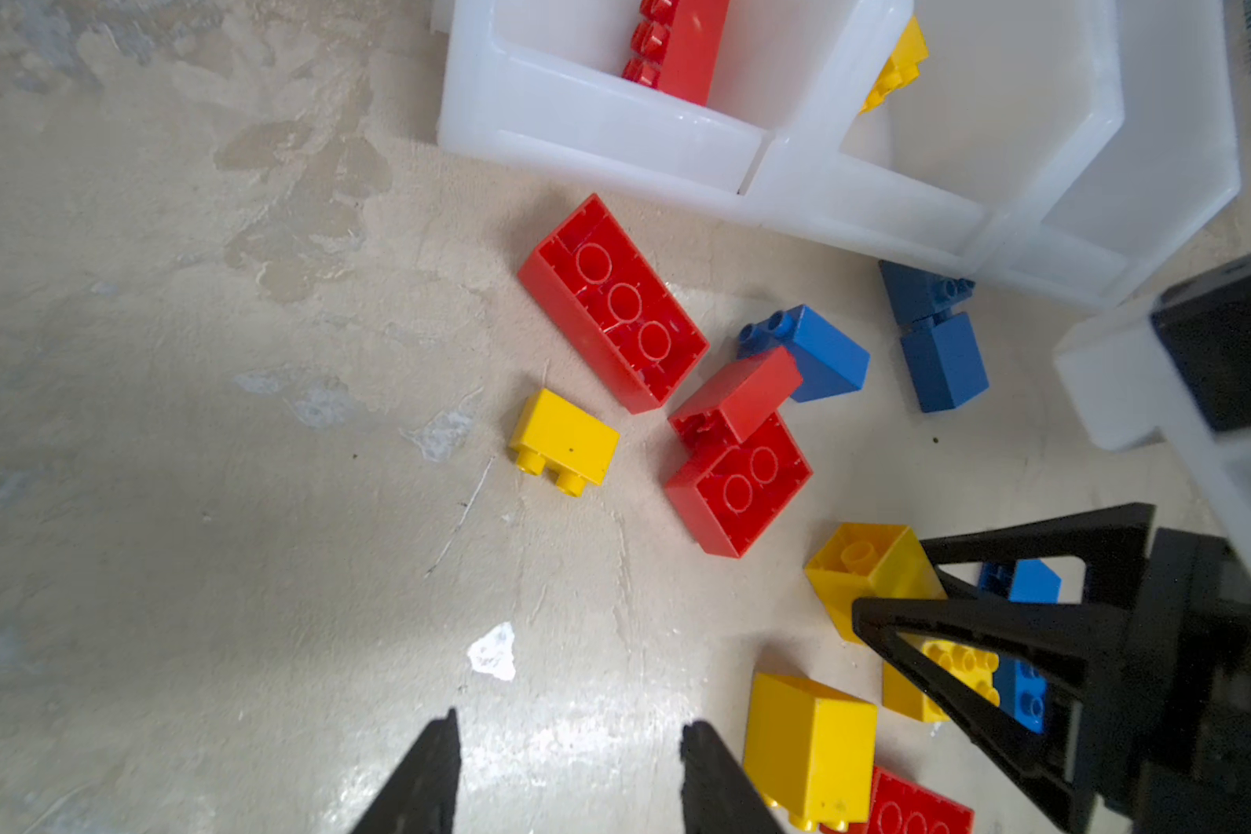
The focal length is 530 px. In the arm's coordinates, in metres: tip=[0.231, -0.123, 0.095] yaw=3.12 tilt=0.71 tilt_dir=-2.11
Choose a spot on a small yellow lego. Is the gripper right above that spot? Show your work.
Small yellow lego: pixel (565, 439)
Where the gripper would land: (469, 656)
Error right in the picture: about 0.027 m
Error up in the picture: about 0.066 m
Picture right, in the arm's axes = (cos(yaw), sin(yaw)) = (cos(3.12), sin(3.12)) = (-1.000, 0.022)
Picture up, in the arm's axes = (-sin(yaw), cos(yaw)) = (-0.022, -1.000)
Move = error right * picture right + error up * picture up = 0.027 * (-1.000, 0.022) + 0.066 * (-0.022, -1.000) = (-0.028, -0.065) m
New position = tip + move = (0.231, -0.123) + (-0.028, -0.065) = (0.203, -0.188) m
Length of the move = sqrt((-0.028)^2 + (-0.065)^2) = 0.071 m
Lined up (within 0.02 m)? 0.071 >= 0.02, so no
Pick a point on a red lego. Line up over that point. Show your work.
Red lego: pixel (586, 272)
Where the gripper would land: (469, 656)
Error right in the picture: about 0.033 m
Error up in the picture: about 0.121 m
Picture right, in the arm's axes = (cos(yaw), sin(yaw)) = (cos(3.12), sin(3.12)) = (-1.000, 0.022)
Picture up, in the arm's axes = (-sin(yaw), cos(yaw)) = (-0.022, -1.000)
Move = error right * picture right + error up * picture up = 0.033 * (-1.000, 0.022) + 0.121 * (-0.022, -1.000) = (-0.036, -0.120) m
New position = tip + move = (0.231, -0.123) + (-0.036, -0.120) = (0.195, -0.243) m
Length of the move = sqrt((-0.036)^2 + (-0.120)^2) = 0.125 m
Lined up to begin with (within 0.02 m)? 0.125 >= 0.02, so no
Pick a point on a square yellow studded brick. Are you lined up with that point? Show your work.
Square yellow studded brick: pixel (811, 730)
Where the gripper would land: (469, 656)
Error right in the picture: about 0.113 m
Error up in the picture: about -0.028 m
Picture right, in the arm's axes = (cos(yaw), sin(yaw)) = (cos(3.12), sin(3.12)) = (-1.000, 0.022)
Picture up, in the arm's axes = (-sin(yaw), cos(yaw)) = (-0.022, -1.000)
Move = error right * picture right + error up * picture up = 0.113 * (-1.000, 0.022) + (-0.028) * (-0.022, -1.000) = (-0.112, 0.030) m
New position = tip + move = (0.231, -0.123) + (-0.112, 0.030) = (0.119, -0.093) m
Length of the move = sqrt((-0.112)^2 + 0.030^2) = 0.116 m
Lined up (within 0.02 m)? 0.116 >= 0.02, so no
